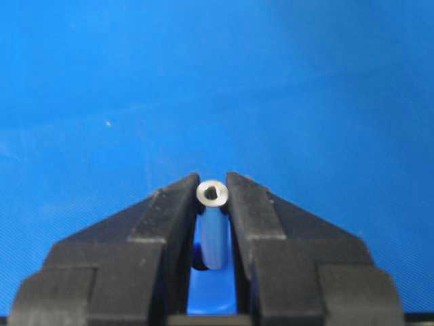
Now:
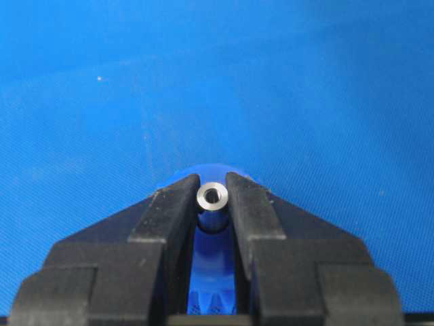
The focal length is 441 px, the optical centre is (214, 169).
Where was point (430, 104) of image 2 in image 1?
[415, 145]
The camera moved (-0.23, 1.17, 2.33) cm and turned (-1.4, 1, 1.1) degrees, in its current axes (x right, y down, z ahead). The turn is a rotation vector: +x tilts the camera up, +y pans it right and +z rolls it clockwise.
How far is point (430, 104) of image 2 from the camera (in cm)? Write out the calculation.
Same point in image 1: (415, 145)
Lens distortion: small
With the camera's turn undone = (415, 145) rotated by (1.4, -1, -1.1) degrees = (406, 131)
Parallax in y = 131 − 104 = 27 px
Pixels from centre = 131 − 169 = -38 px
Depth = (focal length × move down − pixels from centre × move ahead) / parallax = (441 × 1.17 − (-38) × 2.33) / 27 = (515.97 − (-88.54)) / 27 = 604.51 / 27 = 22.4 cm
